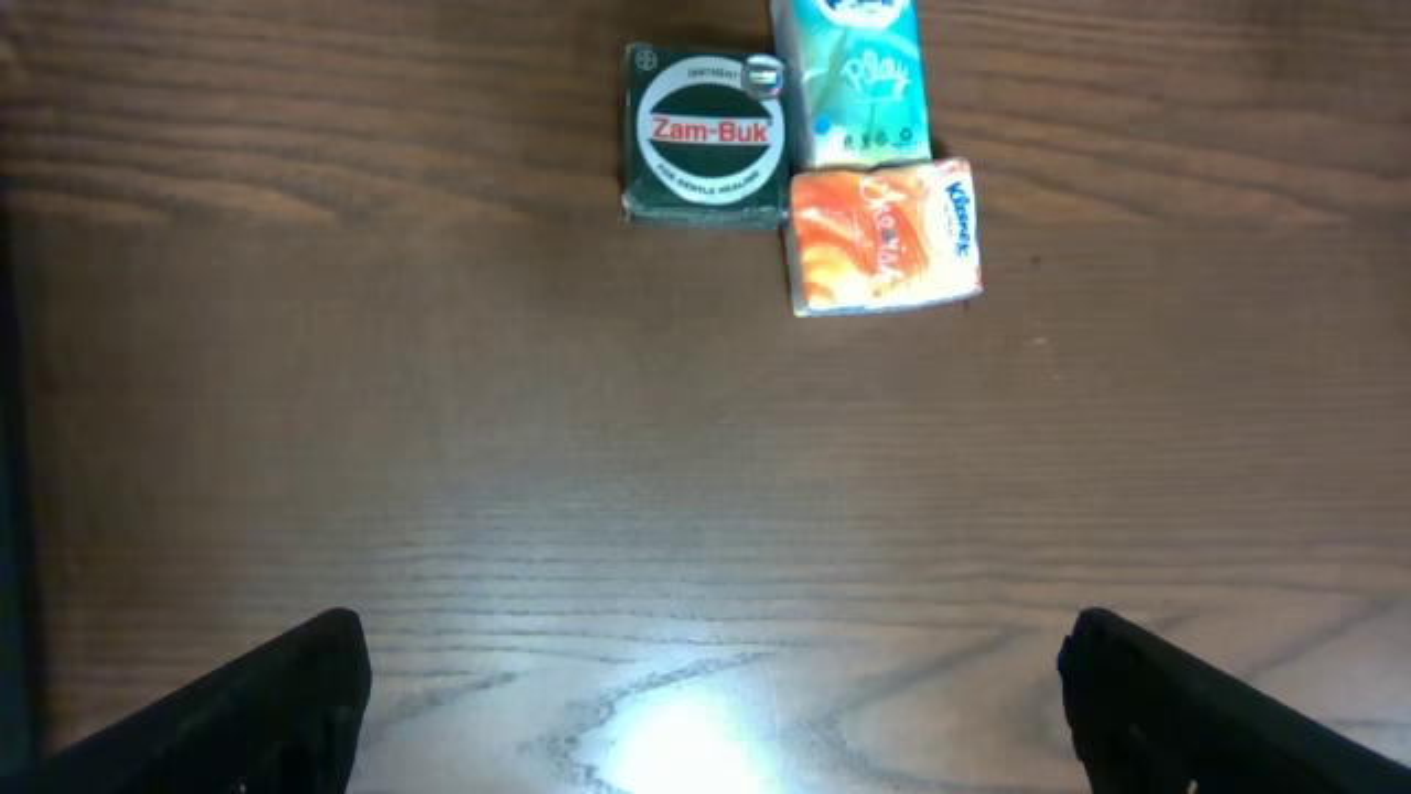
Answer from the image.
Can you tell whether the green Zam-Buk tin is broader than 10 cm? (Y/N) -> N
